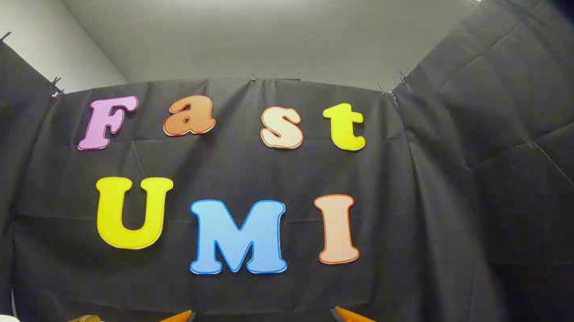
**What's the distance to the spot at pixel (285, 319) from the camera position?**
Roughly 819 mm

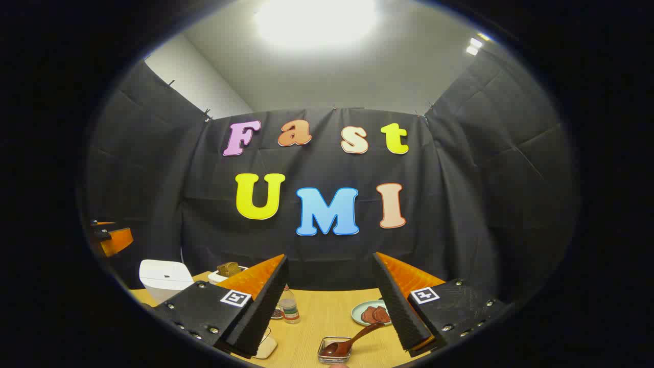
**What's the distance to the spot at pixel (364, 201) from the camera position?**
Roughly 1025 mm

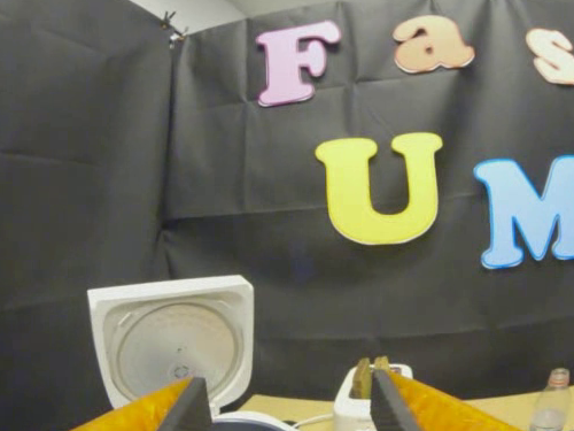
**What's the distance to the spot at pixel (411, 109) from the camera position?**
Roughly 981 mm

